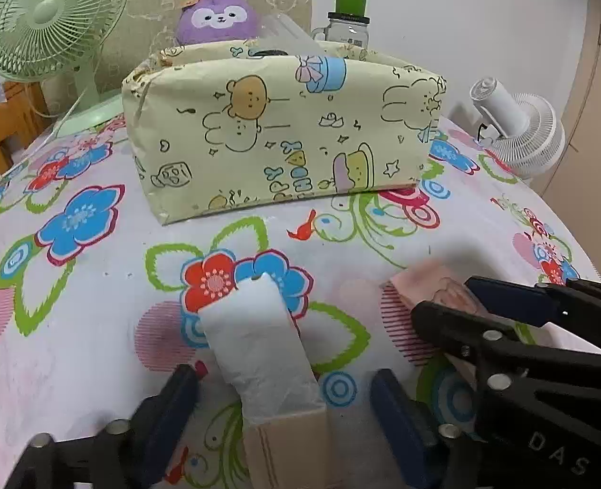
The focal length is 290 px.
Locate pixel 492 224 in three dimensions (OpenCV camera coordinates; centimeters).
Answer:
(16.4, -2.4, 21.1)

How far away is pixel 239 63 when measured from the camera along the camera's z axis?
11.9cm

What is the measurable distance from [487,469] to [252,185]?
0.574ft

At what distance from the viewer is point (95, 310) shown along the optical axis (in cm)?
12.8

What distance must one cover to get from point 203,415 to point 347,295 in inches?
3.57

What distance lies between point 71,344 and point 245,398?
0.335 feet

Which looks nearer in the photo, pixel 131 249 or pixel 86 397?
pixel 86 397

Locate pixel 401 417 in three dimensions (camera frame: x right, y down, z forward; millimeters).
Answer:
(33, 52, 75)

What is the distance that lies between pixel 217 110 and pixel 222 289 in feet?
0.30

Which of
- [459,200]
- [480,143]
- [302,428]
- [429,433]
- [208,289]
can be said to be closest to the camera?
[429,433]

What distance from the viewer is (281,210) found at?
19.1 cm

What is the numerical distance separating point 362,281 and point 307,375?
0.07 metres

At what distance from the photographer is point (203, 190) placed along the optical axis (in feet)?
0.53

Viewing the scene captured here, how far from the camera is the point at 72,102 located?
1.353ft

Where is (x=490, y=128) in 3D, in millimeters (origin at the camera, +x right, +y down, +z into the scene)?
(483, -318, 594)

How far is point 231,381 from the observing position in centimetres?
10.3

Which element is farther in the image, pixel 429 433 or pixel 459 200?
pixel 459 200

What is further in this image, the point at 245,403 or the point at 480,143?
the point at 480,143

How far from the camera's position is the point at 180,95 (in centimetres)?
11.7

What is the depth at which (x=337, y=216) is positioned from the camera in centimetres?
19.1

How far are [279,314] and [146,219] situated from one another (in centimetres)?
12.6

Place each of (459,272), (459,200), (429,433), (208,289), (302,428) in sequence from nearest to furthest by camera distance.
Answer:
(429,433)
(302,428)
(208,289)
(459,272)
(459,200)

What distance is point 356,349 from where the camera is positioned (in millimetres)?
127
